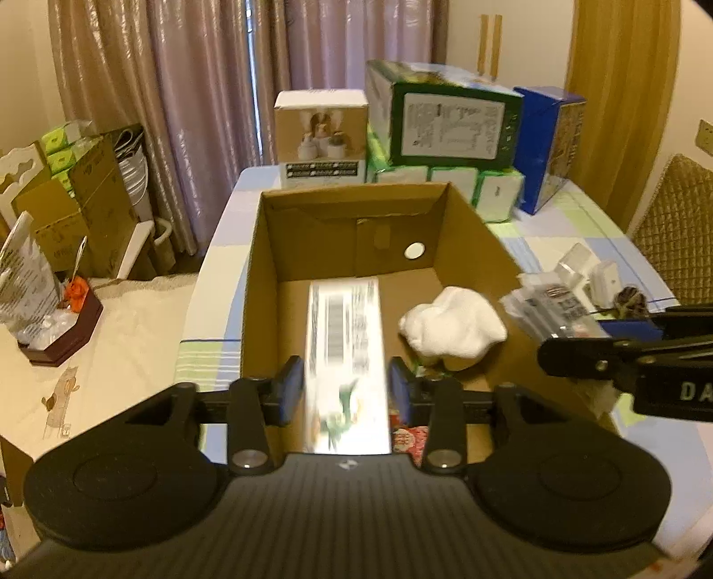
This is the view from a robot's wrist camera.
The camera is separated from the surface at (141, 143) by 113.4 cm.
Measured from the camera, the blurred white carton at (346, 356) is 14.4 cm away.
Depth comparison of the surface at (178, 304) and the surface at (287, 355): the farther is the surface at (178, 304).
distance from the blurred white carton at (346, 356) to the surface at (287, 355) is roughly 21.0 cm
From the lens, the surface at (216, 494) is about 4.8 cm away.
